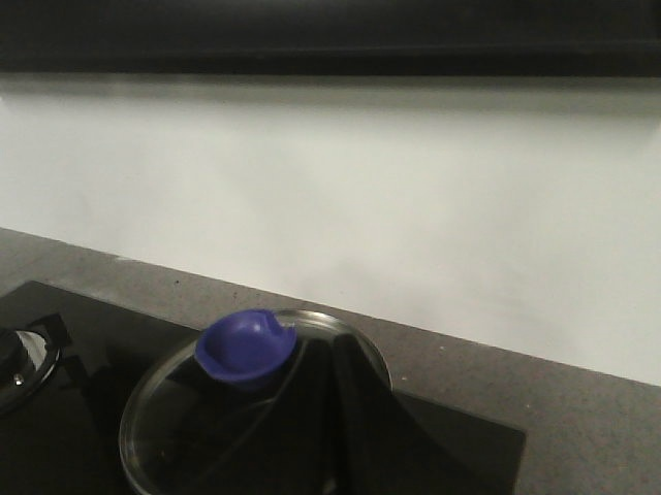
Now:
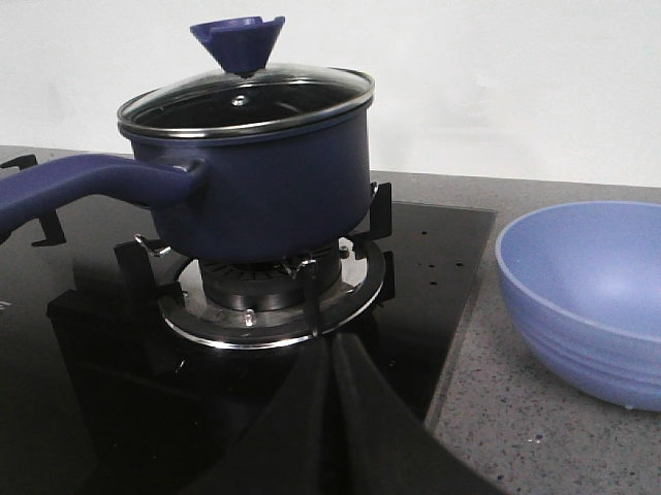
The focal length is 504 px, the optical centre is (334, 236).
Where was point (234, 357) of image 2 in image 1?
out of view
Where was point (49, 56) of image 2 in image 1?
[77, 173]
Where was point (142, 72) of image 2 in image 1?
[167, 201]
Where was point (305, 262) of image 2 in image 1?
out of view
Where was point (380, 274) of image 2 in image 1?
out of view
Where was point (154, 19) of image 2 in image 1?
[177, 157]
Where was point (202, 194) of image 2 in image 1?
out of view
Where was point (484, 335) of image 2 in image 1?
out of view
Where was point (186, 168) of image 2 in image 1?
out of view
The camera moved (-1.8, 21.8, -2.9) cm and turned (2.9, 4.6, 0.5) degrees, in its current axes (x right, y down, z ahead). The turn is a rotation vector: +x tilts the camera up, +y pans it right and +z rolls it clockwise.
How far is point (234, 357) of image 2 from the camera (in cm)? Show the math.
Match in image 1: out of view, so can't triangulate
Depth ~ 32.8 cm
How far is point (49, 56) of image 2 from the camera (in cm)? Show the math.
Match in image 1: (77, 173)
Lens distortion: small
Corrected for the turn = (77, 173) rotated by (-2.9, -4.6, -0.5) degrees = (25, 199)
Parallax in y = 199 - 56 = 143 px
Pixels from centre = 199 - 236 = -37 px
Depth = (focal length * move down - pixels from centre * move ahead) / parallax = (504 * 21.8 - (-37) * (-2.9)) / 143 = (10987.2 - 107.3) / 143 = 10879.9 / 143 = 76.1 cm
